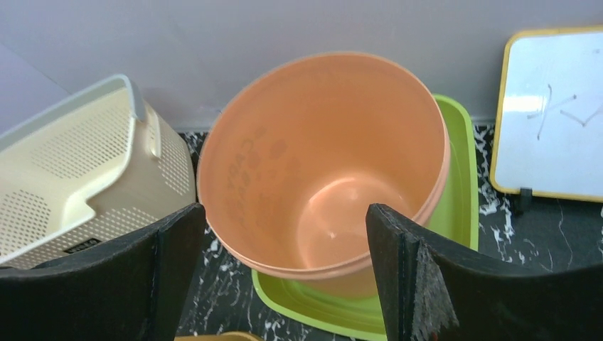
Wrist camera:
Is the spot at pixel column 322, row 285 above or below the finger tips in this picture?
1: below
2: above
1
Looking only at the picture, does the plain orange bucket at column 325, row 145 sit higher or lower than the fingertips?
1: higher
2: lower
1
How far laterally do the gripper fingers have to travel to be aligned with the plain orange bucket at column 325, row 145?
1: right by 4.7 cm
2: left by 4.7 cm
1
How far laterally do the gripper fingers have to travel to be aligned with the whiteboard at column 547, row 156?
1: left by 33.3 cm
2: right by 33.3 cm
2
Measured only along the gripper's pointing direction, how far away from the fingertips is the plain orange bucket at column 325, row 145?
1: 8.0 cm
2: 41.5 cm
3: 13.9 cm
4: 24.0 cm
4
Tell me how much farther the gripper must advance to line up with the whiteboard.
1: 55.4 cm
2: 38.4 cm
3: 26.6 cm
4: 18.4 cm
4
